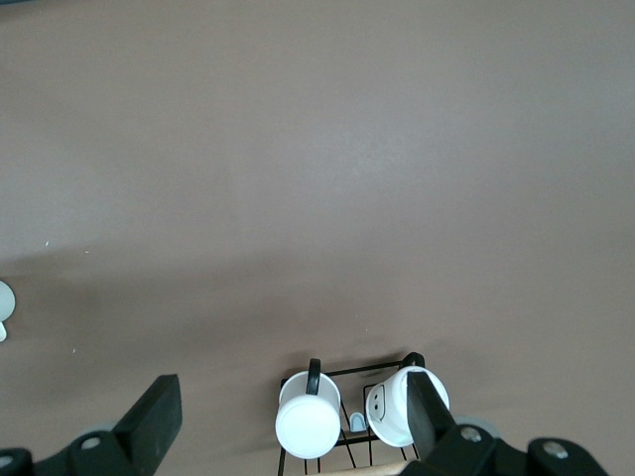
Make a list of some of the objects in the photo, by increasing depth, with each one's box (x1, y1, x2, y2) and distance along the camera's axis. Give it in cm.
- white mug: [276, 359, 340, 459], 51.6 cm
- white round object: [366, 366, 449, 447], 54.2 cm
- white round object: [0, 282, 16, 342], 61.6 cm

